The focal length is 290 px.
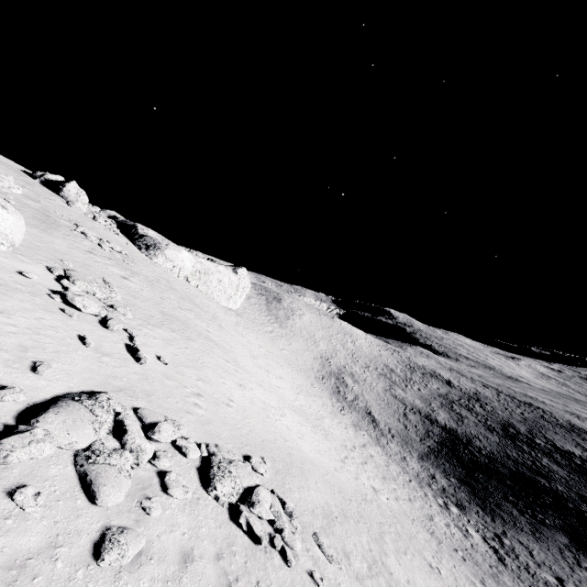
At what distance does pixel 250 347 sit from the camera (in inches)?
1583

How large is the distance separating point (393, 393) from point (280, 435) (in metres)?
45.5

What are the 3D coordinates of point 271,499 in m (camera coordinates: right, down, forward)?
(-0.82, 7.56, 10.77)

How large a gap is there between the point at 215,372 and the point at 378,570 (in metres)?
13.0

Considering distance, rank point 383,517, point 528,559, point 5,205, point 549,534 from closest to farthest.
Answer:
1. point 5,205
2. point 383,517
3. point 528,559
4. point 549,534

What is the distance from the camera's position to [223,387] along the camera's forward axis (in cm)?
1841

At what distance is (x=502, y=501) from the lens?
111 ft

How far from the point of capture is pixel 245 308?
59125mm

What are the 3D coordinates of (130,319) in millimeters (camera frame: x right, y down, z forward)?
(-9291, 1492, 16750)

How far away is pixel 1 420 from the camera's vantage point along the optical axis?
257 inches

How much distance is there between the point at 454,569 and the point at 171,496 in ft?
69.0

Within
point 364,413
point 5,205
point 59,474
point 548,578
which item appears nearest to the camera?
point 59,474

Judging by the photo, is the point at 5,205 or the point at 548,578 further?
the point at 548,578

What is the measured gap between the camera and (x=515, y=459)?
145ft

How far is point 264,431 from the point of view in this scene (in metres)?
17.5

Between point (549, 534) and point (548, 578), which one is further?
point (549, 534)

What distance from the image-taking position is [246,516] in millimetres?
9000

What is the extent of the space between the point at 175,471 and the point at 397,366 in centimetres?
7477

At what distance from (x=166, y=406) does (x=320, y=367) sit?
46.1 metres

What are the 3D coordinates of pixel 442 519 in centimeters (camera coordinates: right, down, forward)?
(1354, 2053, 2666)

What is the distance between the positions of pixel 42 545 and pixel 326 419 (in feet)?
113

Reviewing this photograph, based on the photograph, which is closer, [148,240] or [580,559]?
[580,559]

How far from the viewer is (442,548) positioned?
826 inches
